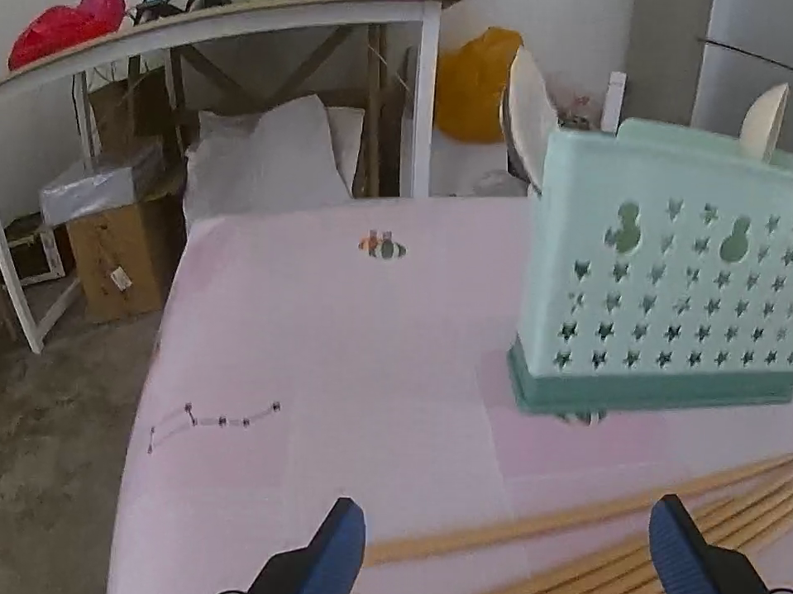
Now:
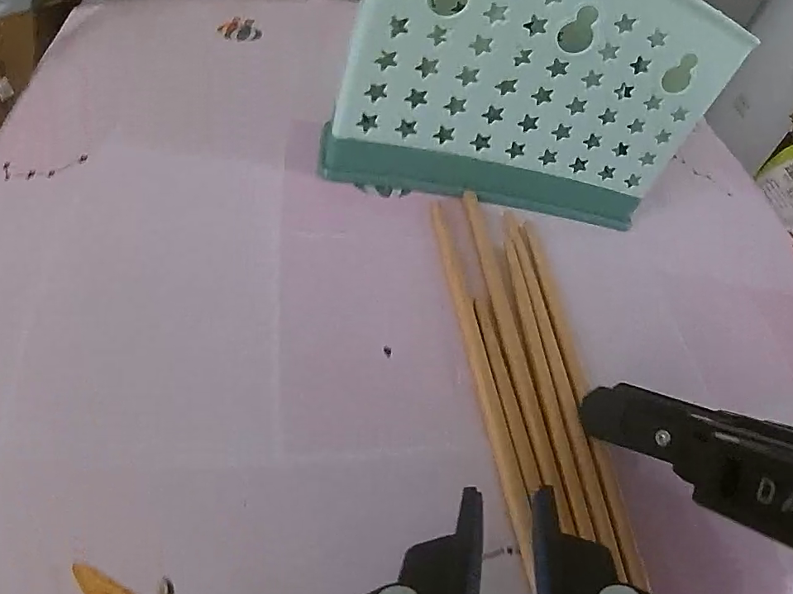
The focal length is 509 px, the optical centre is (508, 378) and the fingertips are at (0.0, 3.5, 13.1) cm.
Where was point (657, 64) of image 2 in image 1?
out of view
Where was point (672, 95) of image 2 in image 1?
out of view
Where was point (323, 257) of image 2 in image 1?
[554, 498]
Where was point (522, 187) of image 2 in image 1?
[702, 389]
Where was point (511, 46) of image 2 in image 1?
[682, 269]
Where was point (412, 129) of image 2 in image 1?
[603, 358]
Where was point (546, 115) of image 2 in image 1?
[717, 322]
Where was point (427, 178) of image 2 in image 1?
[620, 398]
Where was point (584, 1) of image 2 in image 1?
[737, 213]
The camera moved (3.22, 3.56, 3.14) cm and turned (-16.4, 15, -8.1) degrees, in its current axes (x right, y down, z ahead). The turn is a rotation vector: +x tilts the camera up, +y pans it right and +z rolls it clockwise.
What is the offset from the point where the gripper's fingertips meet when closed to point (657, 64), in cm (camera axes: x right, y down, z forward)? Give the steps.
Same point in image 1: out of view, so can't triangulate
Depth by eye ≈ 19.8 cm
Right of the camera ≈ 7.0 cm
Down from the camera ≈ -14.8 cm
Offset = (right, down, depth) - fingertips = (7.0, -14.8, 19.8) - (0.0, 3.5, 13.1) = (7.0, -18.3, 6.7) cm
Is that point where the fingertips would close? no
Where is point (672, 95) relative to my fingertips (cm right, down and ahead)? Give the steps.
Same point in image 1: out of view, so can't triangulate
Depth by eye ≈ 21.5 cm
Right of the camera ≈ 8.1 cm
Down from the camera ≈ -14.1 cm
Offset = (right, down, depth) - fingertips = (8.1, -14.1, 21.5) - (0.0, 3.5, 13.1) = (8.1, -17.6, 8.4) cm
Is that point where the fingertips would close? no
